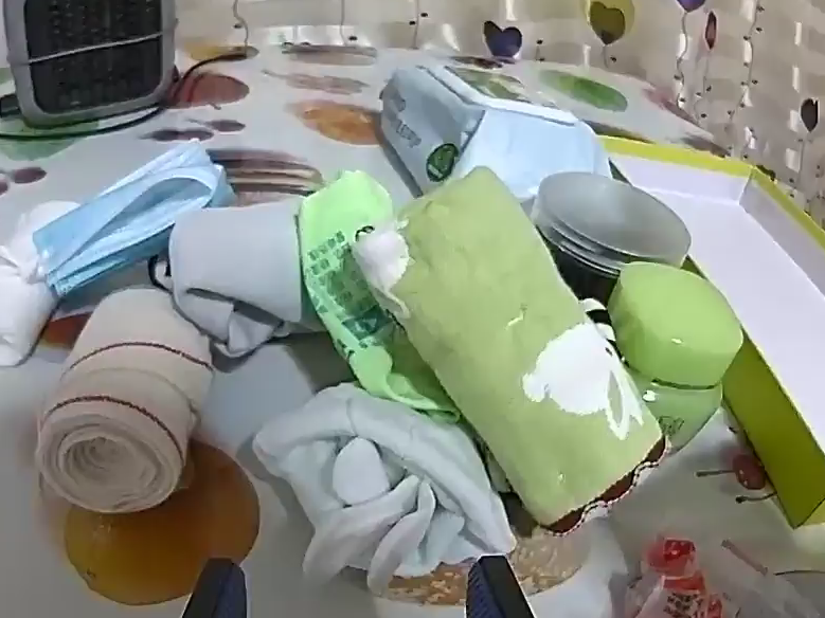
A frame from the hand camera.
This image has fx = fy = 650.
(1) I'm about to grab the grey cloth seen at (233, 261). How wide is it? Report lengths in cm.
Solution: My estimate is 4.4 cm.
